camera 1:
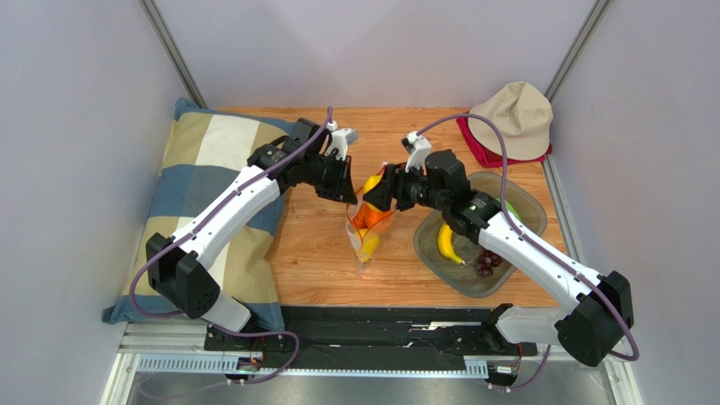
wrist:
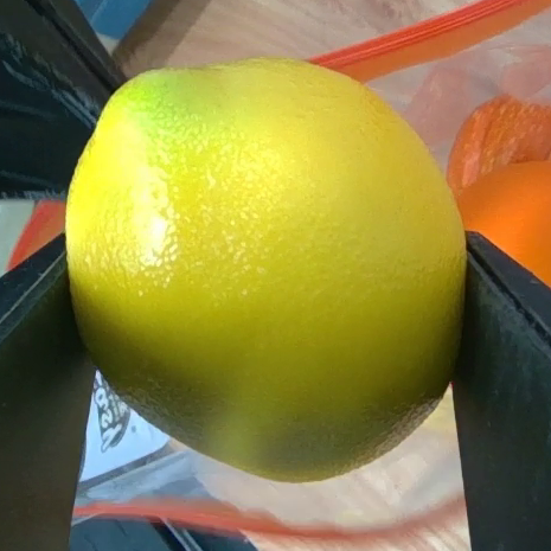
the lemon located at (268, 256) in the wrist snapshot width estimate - 6 centimeters.
